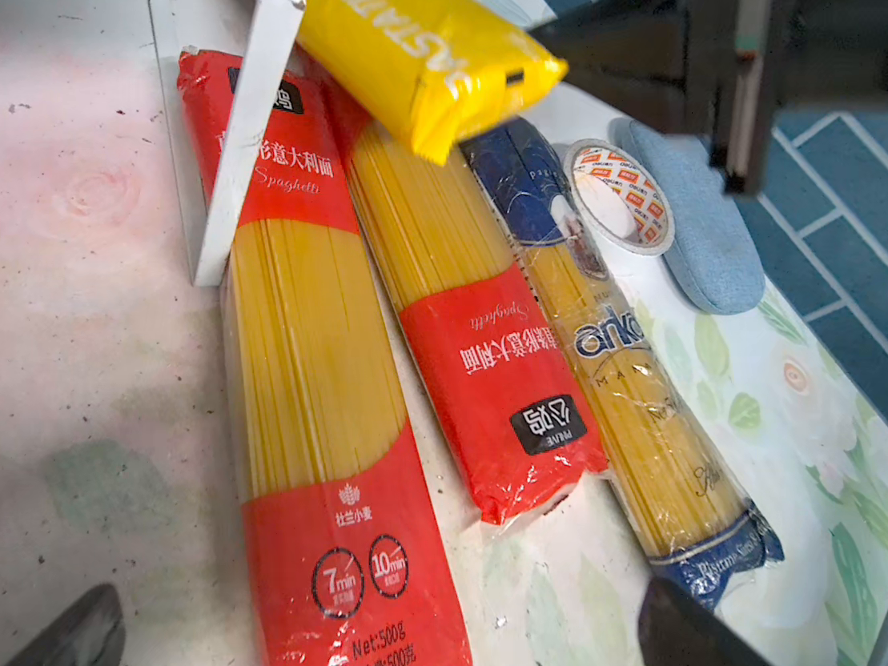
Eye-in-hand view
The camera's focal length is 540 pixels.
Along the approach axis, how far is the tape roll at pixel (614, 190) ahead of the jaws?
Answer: roughly 32.7 centimetres
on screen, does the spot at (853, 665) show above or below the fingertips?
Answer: below
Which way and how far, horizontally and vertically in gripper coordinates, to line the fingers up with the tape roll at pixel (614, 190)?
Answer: right 17.6 centimetres, then down 3.8 centimetres
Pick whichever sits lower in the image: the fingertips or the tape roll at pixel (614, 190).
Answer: the fingertips
